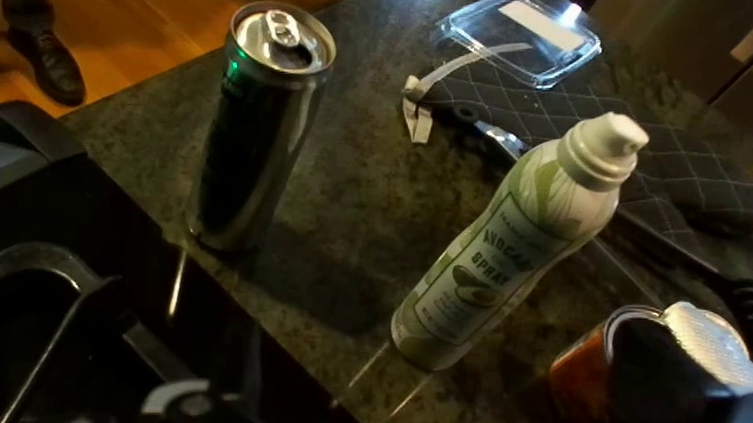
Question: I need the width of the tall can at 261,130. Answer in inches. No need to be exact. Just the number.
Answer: 2

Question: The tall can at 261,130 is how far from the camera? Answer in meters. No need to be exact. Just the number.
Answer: 0.34

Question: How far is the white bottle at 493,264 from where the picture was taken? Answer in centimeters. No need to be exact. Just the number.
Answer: 35

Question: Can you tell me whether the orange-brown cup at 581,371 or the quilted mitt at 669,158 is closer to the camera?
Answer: orange-brown cup

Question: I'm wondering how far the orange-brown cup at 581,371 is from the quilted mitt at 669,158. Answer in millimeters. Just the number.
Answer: 301

